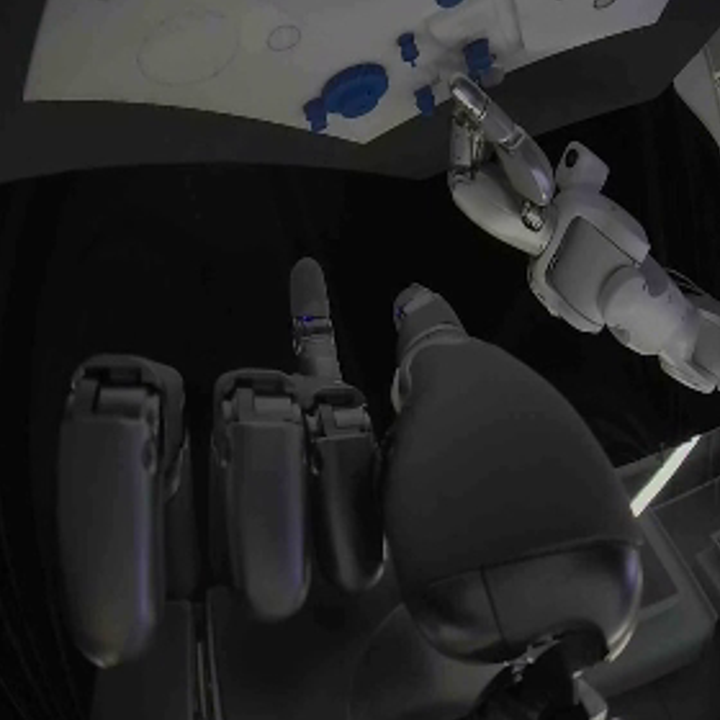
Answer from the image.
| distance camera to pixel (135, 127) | 21.2 cm |
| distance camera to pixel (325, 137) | 39.5 cm |
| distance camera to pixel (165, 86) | 18.3 cm |
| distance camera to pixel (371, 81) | 25.7 cm |
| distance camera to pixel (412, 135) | 48.4 cm |
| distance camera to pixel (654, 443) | 104.9 cm |
